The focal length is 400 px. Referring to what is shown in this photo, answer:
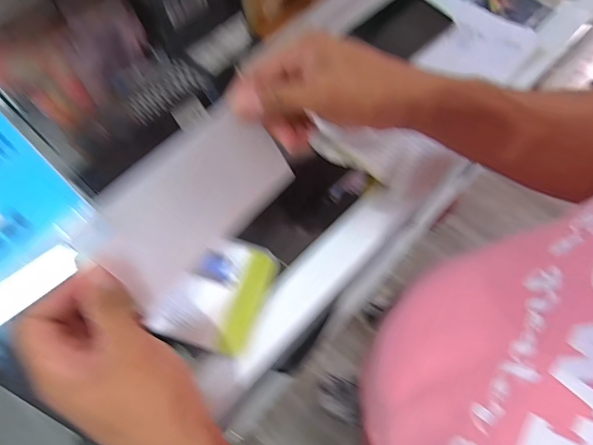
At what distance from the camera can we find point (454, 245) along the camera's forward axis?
58.19 inches

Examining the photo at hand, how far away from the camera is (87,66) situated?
0.348 metres

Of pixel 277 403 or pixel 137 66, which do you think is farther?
pixel 277 403

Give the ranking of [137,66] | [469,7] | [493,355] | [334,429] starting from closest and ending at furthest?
[493,355], [137,66], [469,7], [334,429]

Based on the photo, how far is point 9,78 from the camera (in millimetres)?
322

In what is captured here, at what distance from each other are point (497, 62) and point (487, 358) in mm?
347

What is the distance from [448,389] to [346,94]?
0.202m

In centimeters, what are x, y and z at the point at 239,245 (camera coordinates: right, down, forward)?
(-4.9, 2.0, 34.6)

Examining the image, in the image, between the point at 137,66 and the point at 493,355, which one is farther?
the point at 137,66

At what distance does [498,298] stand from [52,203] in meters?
0.376

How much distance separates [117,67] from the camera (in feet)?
1.230

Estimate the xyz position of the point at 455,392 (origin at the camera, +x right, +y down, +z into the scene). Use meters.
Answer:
(0.094, 0.101, 0.237)

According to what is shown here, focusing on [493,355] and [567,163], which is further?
[567,163]

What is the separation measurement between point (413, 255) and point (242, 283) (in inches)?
46.57

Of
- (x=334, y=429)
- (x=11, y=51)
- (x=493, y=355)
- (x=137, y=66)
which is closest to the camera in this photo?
(x=493, y=355)

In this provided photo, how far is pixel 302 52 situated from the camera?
0.911 ft

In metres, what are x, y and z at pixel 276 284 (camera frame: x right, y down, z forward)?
(-0.017, 0.054, 0.347)

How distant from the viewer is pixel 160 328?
0.322m

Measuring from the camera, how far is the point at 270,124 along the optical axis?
30.4cm

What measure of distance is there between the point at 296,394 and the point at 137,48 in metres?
1.097

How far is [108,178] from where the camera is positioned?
0.445m

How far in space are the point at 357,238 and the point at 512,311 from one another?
14.6cm

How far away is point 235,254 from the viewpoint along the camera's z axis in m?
0.345
